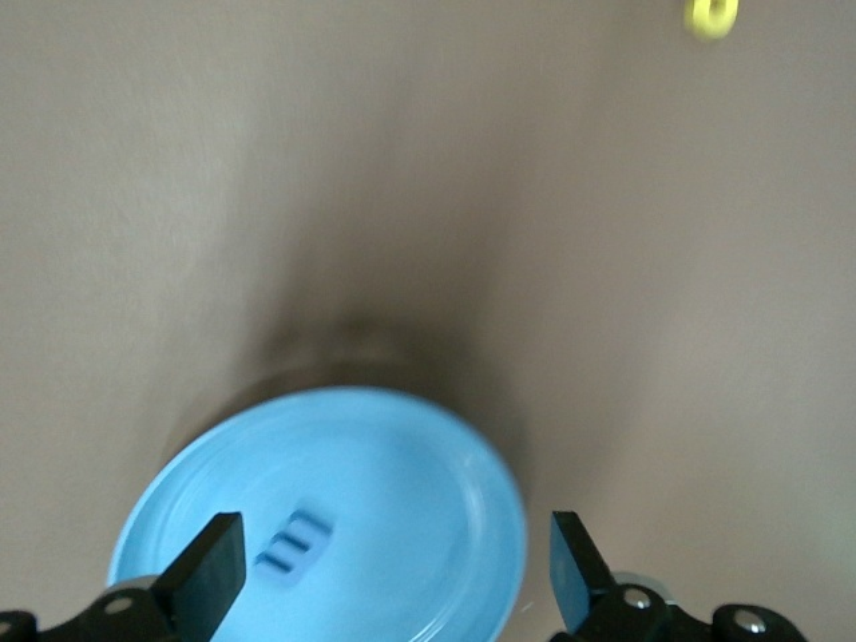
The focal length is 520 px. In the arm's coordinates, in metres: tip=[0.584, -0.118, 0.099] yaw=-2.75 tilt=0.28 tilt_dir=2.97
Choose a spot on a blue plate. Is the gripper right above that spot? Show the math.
Blue plate: pixel (401, 442)
Spot straight below the gripper: (366, 416)
Error right in the picture ≈ 0.017 m
Error up in the picture ≈ -0.019 m
Picture right, in the arm's axes = (cos(yaw), sin(yaw)) = (cos(-2.75), sin(-2.75)) = (-0.924, -0.382)
Picture up, in the arm's axes = (-sin(yaw), cos(yaw)) = (0.382, -0.924)
Move = error right · picture right + error up · picture up = 0.017 · (-0.924, -0.382) + (-0.019) · (0.382, -0.924) = (-0.023, 0.011) m
Goal = tip + move = (0.584, -0.118) + (-0.023, 0.011) = (0.561, -0.107) m
Distance to move = √((-0.023)² + 0.011²) = 0.025 m
Lined up (within 0.02 m)? 0.025 ≥ 0.02, so no
